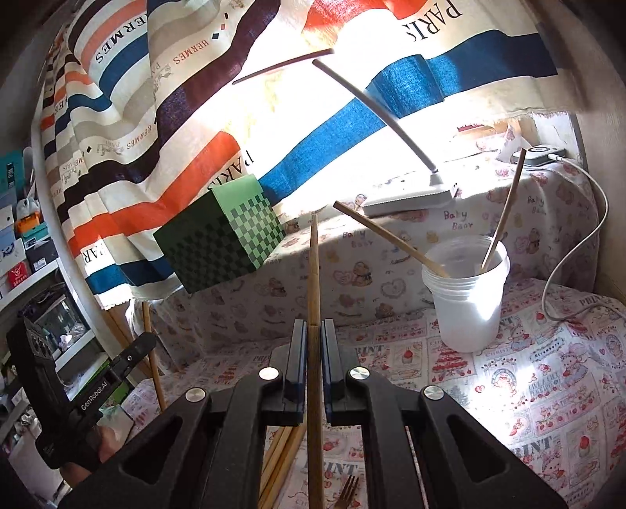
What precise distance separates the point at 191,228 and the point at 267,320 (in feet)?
0.655

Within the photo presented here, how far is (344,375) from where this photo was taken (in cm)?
7.7

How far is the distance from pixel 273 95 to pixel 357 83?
0.549ft

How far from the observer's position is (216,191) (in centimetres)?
29.5

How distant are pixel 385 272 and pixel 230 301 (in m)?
0.267

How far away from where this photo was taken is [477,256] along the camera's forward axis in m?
0.233

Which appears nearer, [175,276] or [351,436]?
[351,436]

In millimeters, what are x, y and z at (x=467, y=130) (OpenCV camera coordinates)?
(282, -244, 322)

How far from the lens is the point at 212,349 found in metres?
0.480

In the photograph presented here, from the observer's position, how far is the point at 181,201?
41.0cm

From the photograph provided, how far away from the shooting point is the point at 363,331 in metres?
0.334

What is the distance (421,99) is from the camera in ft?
0.646

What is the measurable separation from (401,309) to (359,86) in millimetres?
314

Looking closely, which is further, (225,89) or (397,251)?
(225,89)

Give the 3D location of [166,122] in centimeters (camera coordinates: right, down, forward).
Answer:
(-25.9, -24.9, 31.0)

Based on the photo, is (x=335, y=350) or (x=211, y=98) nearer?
(x=335, y=350)

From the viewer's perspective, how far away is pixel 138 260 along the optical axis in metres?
0.465
